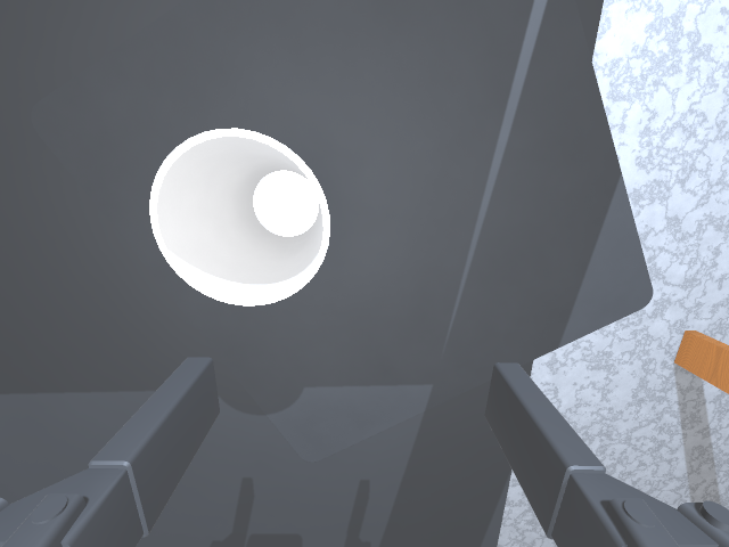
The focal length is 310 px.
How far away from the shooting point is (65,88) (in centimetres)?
20.0

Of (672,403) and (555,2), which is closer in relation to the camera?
(555,2)

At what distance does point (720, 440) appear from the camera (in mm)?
1432

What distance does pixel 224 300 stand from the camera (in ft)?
0.468

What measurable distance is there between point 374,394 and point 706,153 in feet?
4.792

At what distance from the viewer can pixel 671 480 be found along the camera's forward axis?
1496mm

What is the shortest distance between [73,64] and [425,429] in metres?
0.383

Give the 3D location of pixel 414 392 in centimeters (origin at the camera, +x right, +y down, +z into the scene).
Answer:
(4.5, 10.8, 28.2)

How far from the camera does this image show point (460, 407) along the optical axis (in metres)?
0.289

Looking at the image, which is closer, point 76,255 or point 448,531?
point 76,255

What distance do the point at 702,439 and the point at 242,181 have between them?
219.5 cm

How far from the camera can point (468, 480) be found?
0.317 metres

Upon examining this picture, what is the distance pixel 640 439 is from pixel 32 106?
2085 millimetres

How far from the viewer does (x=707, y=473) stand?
1.492m

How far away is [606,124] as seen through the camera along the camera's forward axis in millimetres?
220

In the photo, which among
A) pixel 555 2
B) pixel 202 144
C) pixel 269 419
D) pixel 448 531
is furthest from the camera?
pixel 448 531

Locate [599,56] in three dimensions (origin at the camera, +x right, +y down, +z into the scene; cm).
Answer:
(71.2, -65.7, 94.2)
